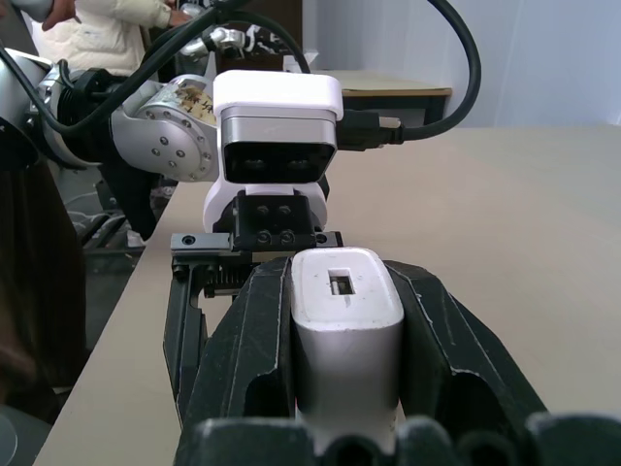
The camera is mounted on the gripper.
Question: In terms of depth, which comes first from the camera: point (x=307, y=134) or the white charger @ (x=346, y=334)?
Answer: white charger @ (x=346, y=334)

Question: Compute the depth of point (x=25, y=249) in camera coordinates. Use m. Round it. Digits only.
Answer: 0.76

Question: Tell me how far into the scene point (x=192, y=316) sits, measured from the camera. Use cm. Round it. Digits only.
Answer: 15

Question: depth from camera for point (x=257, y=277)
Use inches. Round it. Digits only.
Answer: 3

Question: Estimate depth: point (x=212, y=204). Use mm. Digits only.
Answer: 188

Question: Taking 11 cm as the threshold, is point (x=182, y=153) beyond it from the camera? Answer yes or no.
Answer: Yes

